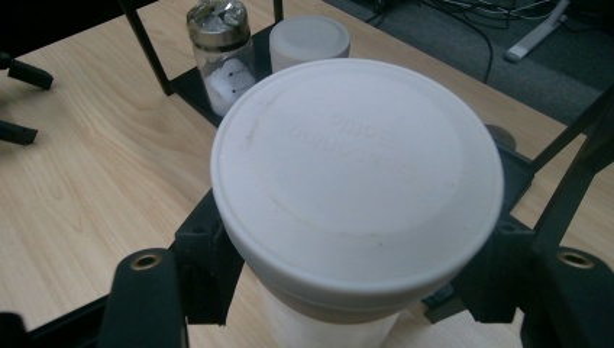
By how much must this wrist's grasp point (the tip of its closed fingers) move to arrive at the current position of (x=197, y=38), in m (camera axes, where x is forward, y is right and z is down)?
(0.173, -0.108, -0.130)

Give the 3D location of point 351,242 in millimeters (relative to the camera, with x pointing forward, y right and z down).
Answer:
(53, 7, 12)

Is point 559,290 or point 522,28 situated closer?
point 559,290

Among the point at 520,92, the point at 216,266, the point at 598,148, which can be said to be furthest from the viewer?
the point at 520,92

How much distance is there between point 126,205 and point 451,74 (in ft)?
1.45

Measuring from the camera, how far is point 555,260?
0.06 meters

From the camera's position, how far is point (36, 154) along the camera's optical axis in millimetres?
348

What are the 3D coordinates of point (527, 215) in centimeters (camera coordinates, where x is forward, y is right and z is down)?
(31.6, 22.4, 4.2)

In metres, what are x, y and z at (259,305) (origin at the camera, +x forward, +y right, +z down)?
(0.264, -0.039, 0.110)

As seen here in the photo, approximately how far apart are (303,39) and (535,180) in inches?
11.74

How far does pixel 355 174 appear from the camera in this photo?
0.06 meters

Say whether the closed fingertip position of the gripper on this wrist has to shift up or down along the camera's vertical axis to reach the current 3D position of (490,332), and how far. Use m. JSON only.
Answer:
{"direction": "down", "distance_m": 0.122}

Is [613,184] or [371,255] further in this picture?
[613,184]

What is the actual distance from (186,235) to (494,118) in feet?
1.40

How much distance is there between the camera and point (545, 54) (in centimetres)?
163.5

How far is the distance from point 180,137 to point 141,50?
0.632 feet

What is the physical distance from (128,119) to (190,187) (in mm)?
136

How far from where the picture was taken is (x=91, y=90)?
1.340ft

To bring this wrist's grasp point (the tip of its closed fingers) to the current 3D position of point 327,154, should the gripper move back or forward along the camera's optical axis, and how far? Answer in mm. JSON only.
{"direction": "back", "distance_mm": 50}

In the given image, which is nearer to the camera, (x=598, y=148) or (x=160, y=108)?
(x=598, y=148)

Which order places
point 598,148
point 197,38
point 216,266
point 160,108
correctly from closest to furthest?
point 216,266 → point 598,148 → point 197,38 → point 160,108

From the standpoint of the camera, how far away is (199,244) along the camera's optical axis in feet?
0.23

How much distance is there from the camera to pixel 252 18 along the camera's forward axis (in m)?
0.51

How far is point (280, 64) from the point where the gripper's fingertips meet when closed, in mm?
139

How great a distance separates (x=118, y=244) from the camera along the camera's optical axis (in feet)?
0.95

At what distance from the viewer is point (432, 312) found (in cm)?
24.9

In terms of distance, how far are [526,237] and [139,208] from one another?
1.071 ft
